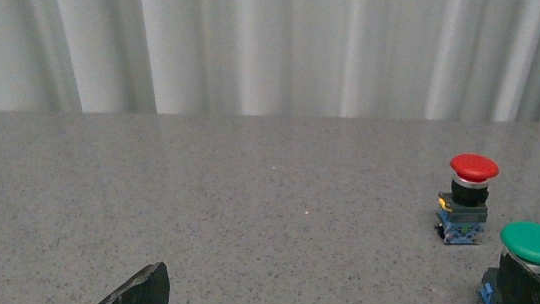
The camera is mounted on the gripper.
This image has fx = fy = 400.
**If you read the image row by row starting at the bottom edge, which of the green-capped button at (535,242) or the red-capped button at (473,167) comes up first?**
The green-capped button.

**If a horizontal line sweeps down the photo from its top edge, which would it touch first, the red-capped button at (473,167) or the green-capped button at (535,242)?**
The red-capped button.

